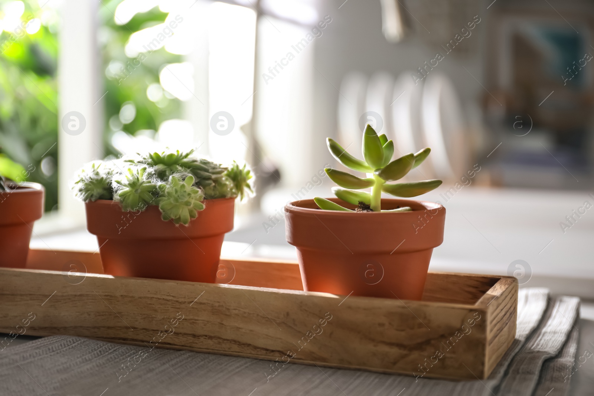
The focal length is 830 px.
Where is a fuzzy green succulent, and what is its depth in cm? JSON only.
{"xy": [163, 184], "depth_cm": 51.1}
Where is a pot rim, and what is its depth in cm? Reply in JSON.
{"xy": [326, 212], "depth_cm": 48.3}
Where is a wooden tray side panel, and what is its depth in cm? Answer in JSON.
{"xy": [501, 321], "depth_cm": 48.2}
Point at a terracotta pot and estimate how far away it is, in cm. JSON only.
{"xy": [365, 247], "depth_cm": 48.0}
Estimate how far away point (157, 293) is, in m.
0.506
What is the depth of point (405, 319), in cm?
46.1
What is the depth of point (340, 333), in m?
0.471
